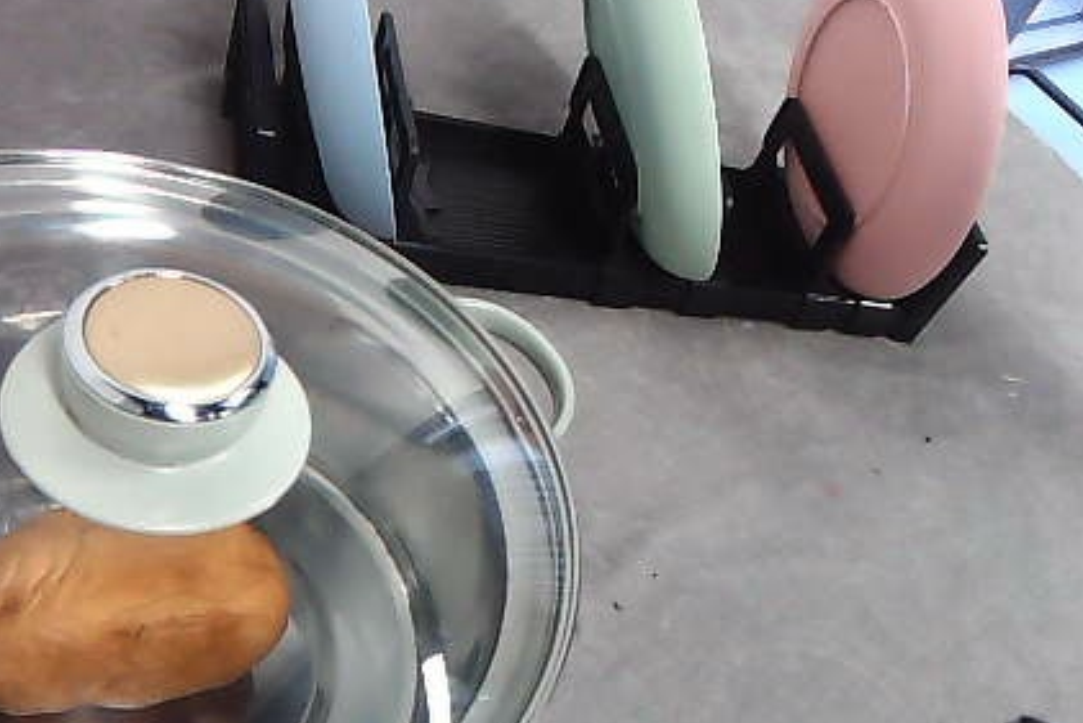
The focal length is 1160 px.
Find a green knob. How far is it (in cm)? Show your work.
Location: (155, 361)
Endpoints: (68, 313), (250, 515)
Apparent size = √((250 - 68)² + (515 - 313)²) = 272 px
True size ≈ 6.1 cm
Depth = focal length · true size / apparent size = 1160 · 6.1 / 272 = 26.0 cm
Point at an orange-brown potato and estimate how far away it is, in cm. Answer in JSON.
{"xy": [111, 616], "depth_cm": 32.8}
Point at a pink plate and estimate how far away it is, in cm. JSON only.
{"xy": [906, 104], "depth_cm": 56.9}
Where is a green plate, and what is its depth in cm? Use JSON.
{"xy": [657, 81], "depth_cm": 51.0}
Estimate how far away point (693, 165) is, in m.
0.53
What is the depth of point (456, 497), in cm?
39.2
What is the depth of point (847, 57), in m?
0.62
